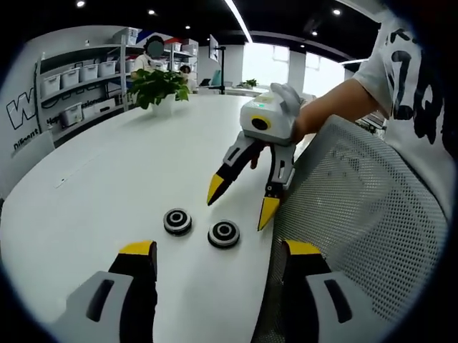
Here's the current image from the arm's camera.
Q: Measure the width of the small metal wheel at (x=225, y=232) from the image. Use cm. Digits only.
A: 4.2
